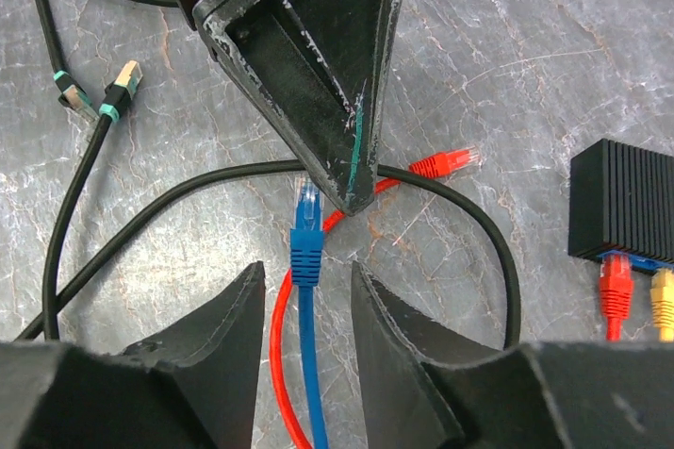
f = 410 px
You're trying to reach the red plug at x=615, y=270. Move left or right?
Right

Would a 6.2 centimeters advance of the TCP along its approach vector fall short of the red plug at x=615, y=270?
No

